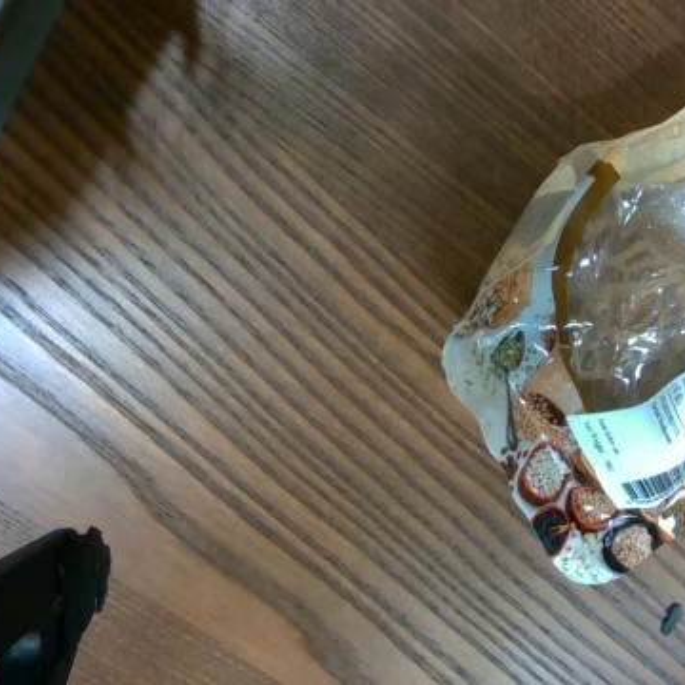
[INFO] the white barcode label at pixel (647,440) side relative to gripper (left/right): right
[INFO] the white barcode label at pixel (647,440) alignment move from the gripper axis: right 0.07 m, down 0.03 m
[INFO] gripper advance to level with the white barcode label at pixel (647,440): 0.07 m
